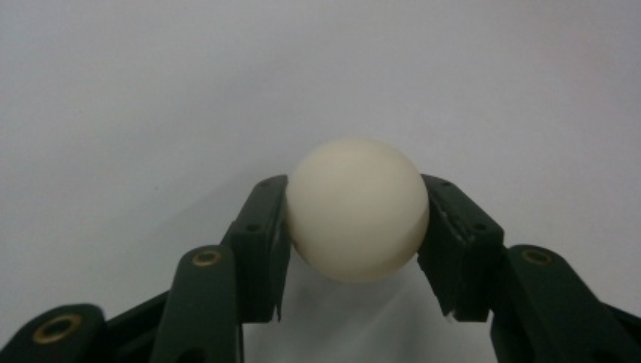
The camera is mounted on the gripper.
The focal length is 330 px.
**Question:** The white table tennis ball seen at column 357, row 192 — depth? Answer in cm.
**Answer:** roughly 7.0 centimeters

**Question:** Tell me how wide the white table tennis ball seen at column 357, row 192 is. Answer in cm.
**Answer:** roughly 3.5 centimeters

